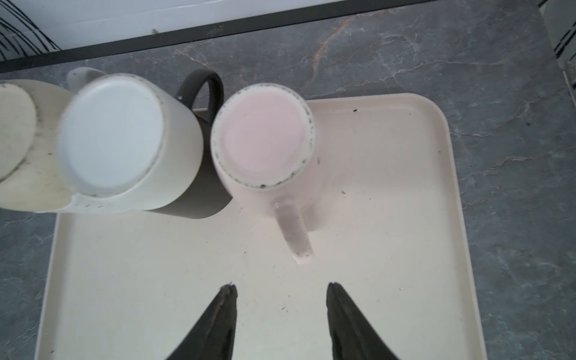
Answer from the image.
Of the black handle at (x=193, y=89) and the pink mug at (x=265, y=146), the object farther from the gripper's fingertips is the black handle.
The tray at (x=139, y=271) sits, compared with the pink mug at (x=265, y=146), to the left in the photo.
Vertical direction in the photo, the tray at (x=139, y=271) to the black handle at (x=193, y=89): up.
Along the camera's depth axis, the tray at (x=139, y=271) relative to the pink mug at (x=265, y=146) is farther.
